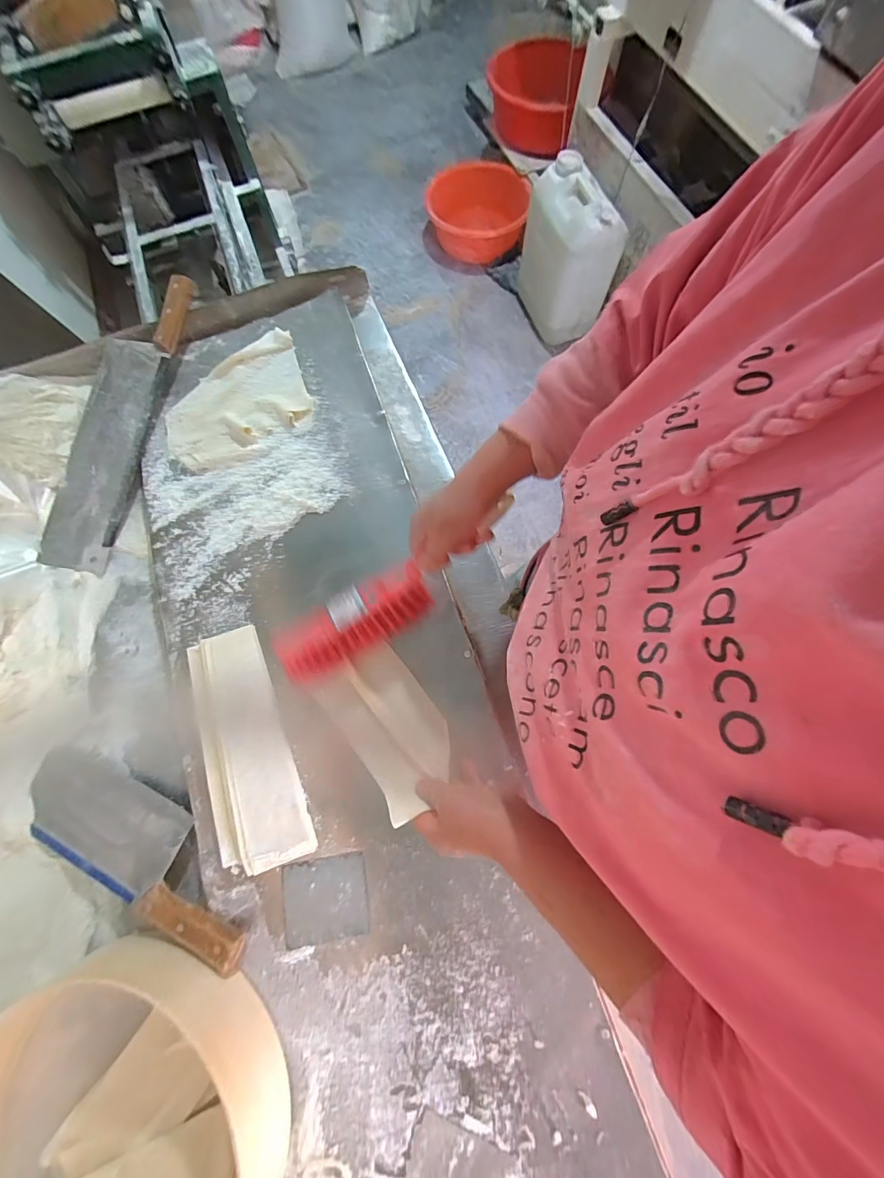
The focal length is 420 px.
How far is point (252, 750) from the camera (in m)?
0.462
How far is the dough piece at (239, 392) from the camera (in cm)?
60.5
